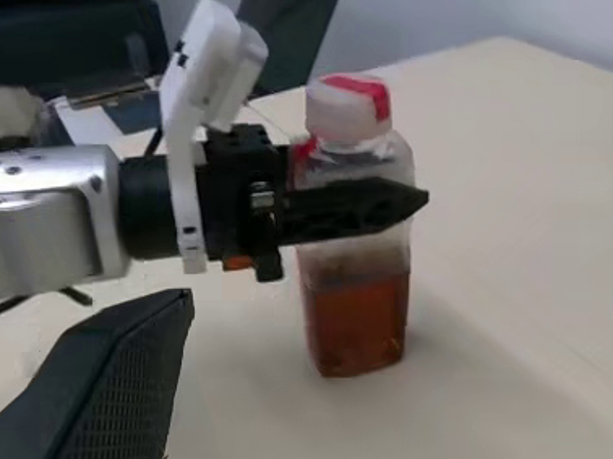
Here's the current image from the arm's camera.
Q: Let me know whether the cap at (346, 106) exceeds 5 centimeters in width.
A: no
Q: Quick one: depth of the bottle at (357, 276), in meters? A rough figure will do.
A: 0.32 meters
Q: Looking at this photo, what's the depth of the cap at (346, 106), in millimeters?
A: 279 millimeters
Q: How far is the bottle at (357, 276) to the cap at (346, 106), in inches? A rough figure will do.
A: 3 inches
